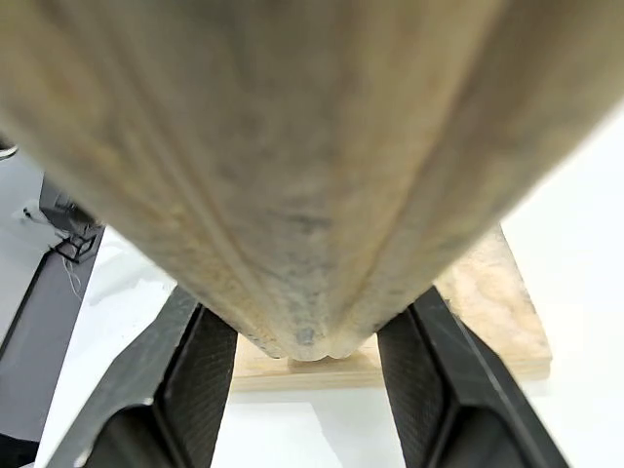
In this picture, how far from the camera is pixel [362, 211]? In centimetres, please. A rough figure will do. 4
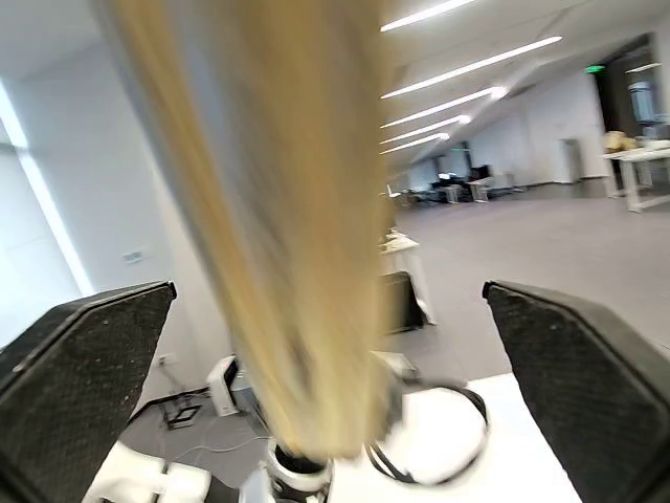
In this picture, how far from the camera is pixel [134, 298]? In centimetres, please. A rough figure will do. 8
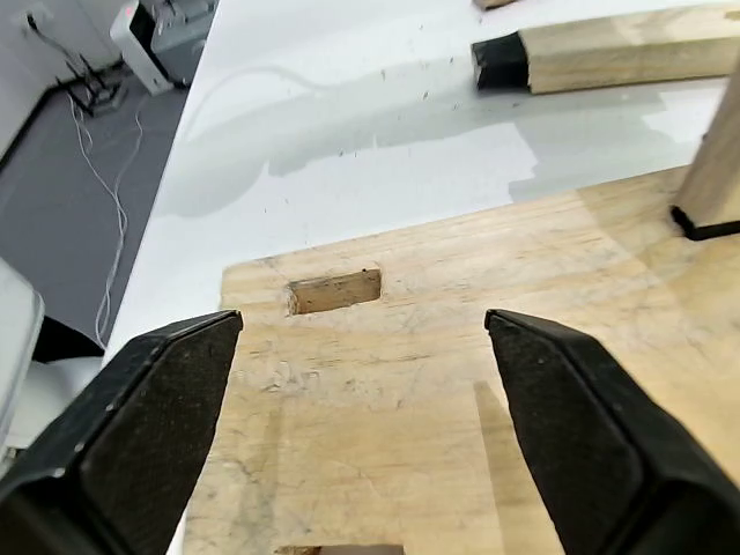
In this picture, how far from the camera is pixel [350, 289]? In centimetres, please. A rough figure will do. 15
